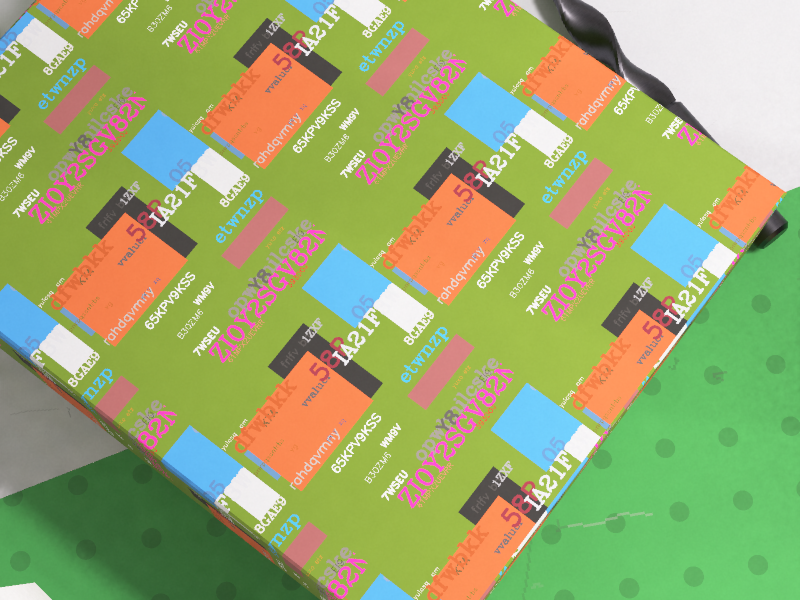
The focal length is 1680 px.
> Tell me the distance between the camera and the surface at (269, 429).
Estimated at 46.4 cm.
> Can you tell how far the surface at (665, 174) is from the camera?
48.5 cm, roughly.
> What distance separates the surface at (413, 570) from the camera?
About 45.3 cm from the camera.
